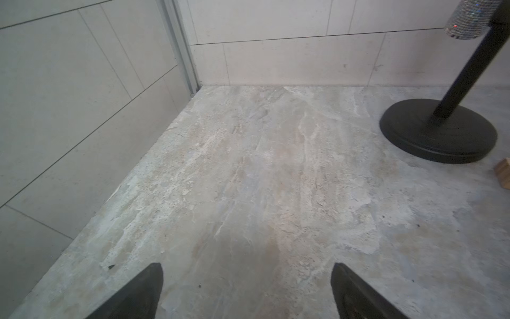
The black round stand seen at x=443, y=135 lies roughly 28 centimeters from the fingertips.
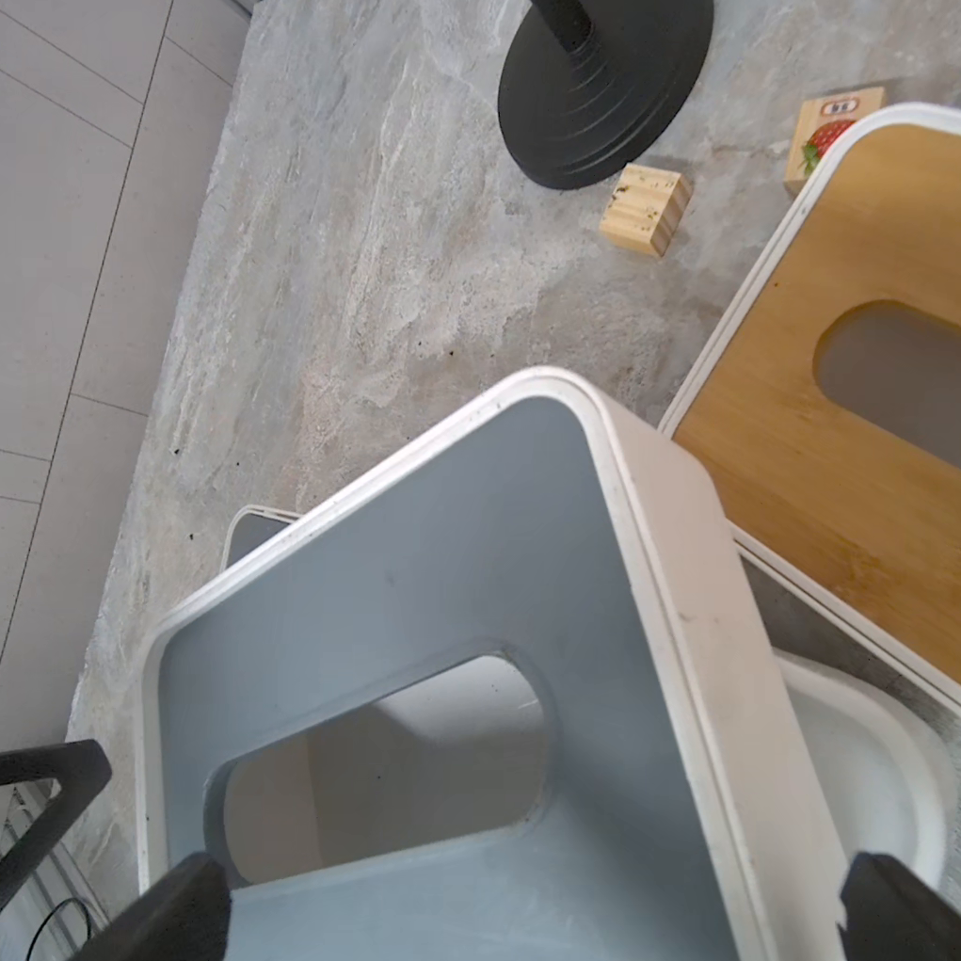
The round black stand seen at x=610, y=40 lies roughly 34 centimeters from the fingertips.
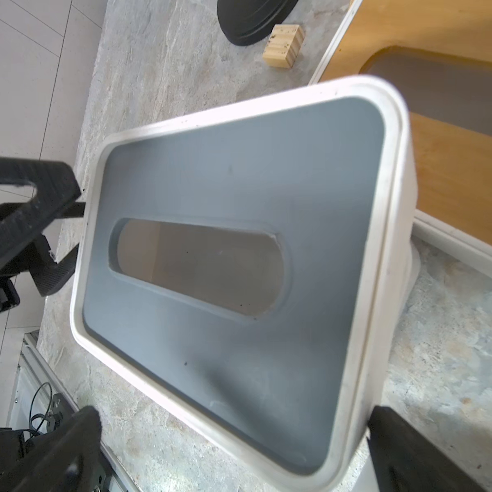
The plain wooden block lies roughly 31 centimeters from the fingertips.
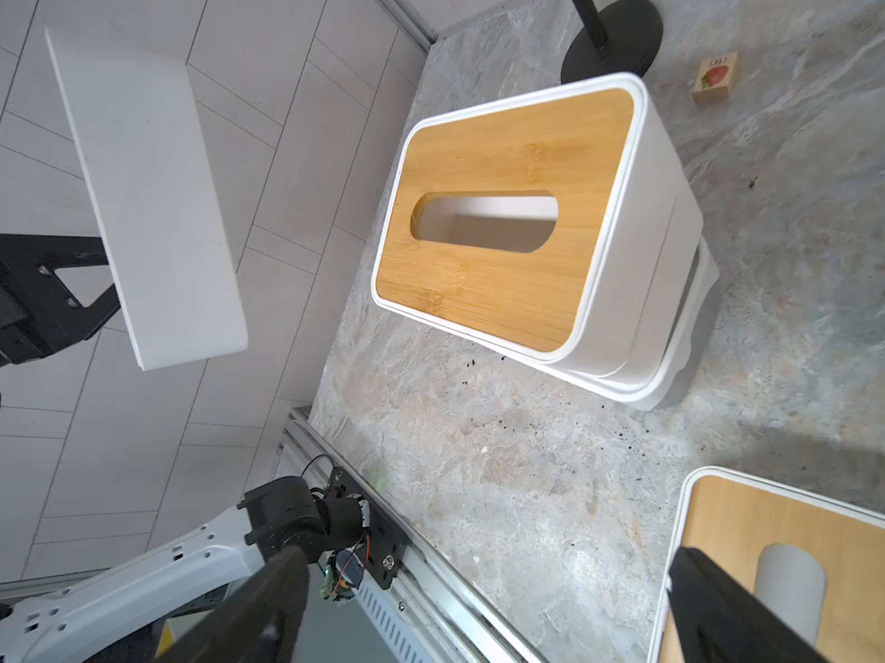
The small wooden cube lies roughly 43 centimeters from the fingertips.
